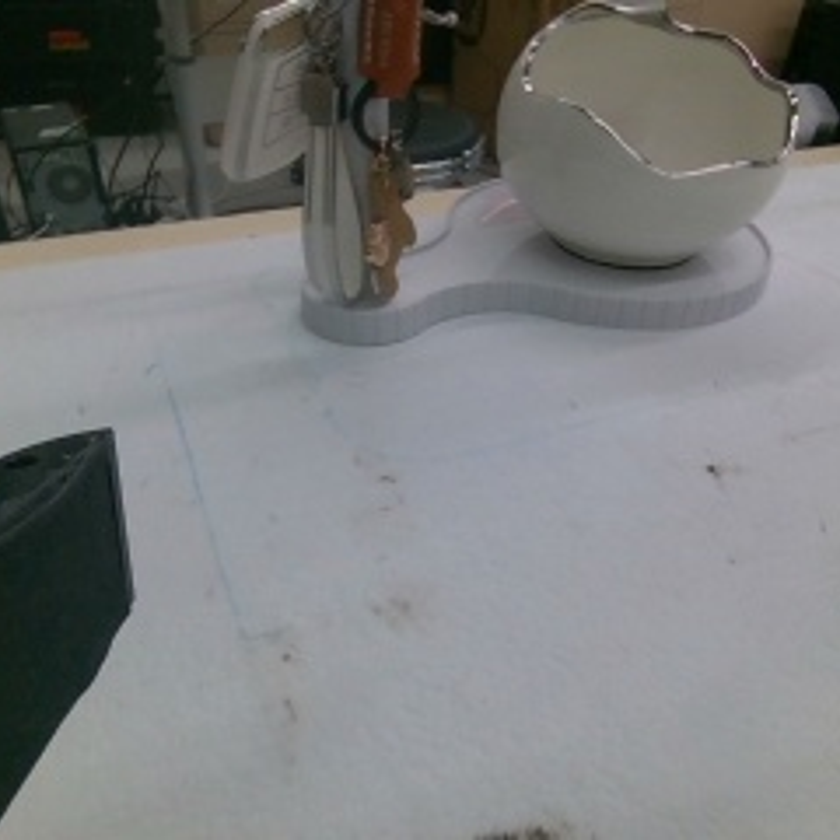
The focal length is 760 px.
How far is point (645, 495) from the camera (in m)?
0.259
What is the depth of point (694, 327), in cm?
35.2
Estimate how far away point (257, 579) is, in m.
0.225
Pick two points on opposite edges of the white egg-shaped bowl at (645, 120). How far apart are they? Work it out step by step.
Physical span: about 12.7 cm
Edge pixels: (507, 90), (775, 191)
Span in pixels = sqrt((775 - 507)^2 + (191 - 90)^2) = 286 px
